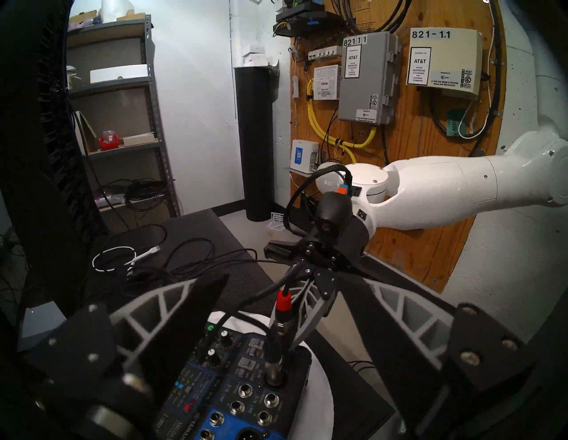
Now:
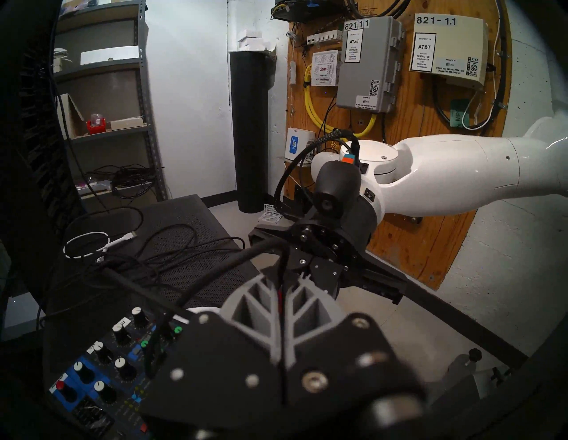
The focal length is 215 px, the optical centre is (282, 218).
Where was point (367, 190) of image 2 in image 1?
[359, 211]
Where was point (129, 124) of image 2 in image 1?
[140, 140]
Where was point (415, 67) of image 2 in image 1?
[411, 80]
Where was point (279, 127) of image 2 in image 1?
[283, 138]
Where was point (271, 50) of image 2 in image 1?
[274, 65]
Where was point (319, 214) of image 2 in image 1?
[320, 233]
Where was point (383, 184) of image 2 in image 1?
[375, 204]
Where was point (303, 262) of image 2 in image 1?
[308, 271]
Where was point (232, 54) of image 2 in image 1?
[236, 70]
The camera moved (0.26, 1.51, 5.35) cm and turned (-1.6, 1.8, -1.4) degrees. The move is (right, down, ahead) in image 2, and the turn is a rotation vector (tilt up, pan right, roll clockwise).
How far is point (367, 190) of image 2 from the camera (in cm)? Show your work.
Match in image 1: (359, 211)
Lens distortion: small
With the camera's turn undone = (359, 211) rotated by (1.6, -1.8, 1.4) degrees = (352, 207)
Shift in y = 207 - 190 = 17 px
Pixels from centre = 207 - 218 = -11 px
Depth = (focal length * move down - pixels from centre * move ahead) / shift = (215 * 1.51 - (-11) * 5.35) / 17 = (324.65 - (-58.85)) / 17 = 383.5 / 17 = 22.6 cm
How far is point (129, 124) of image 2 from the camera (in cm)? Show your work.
Match in image 1: (140, 140)
Lens distortion: too large to triangulate
Depth: about 111.6 cm
